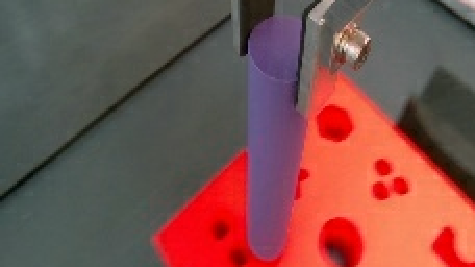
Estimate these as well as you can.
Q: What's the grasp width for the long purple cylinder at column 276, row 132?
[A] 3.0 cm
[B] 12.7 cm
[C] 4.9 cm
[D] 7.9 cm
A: [A]
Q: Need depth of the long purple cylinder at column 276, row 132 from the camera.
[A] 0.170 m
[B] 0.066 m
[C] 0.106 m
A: [A]
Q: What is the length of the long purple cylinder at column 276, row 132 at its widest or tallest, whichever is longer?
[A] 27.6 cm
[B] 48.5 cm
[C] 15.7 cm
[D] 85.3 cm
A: [C]
